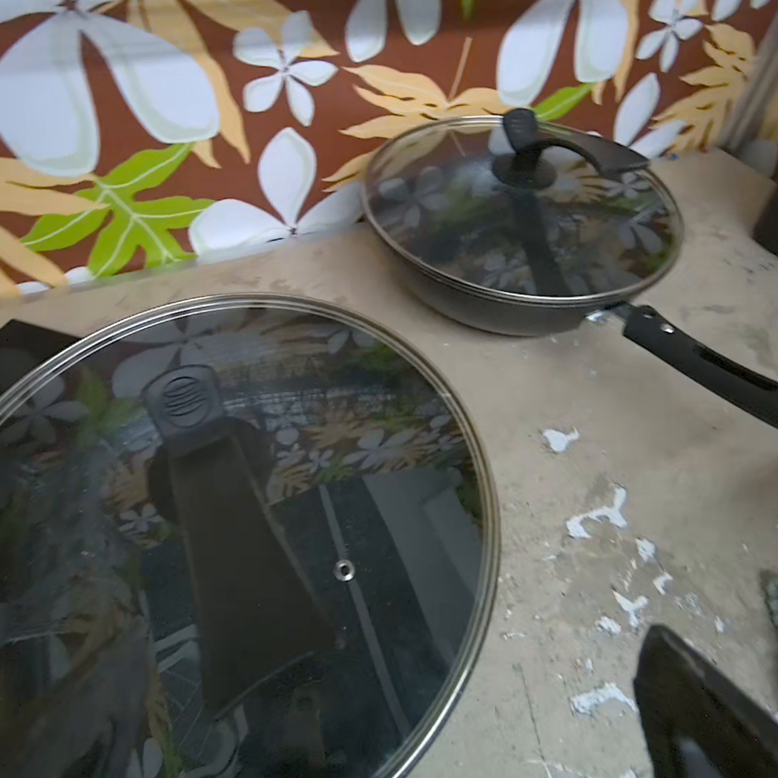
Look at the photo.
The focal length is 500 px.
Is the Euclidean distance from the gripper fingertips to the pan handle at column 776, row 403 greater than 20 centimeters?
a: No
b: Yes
b

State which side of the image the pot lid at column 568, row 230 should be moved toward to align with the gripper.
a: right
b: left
b

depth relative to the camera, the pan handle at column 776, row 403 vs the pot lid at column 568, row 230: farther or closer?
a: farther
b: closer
b

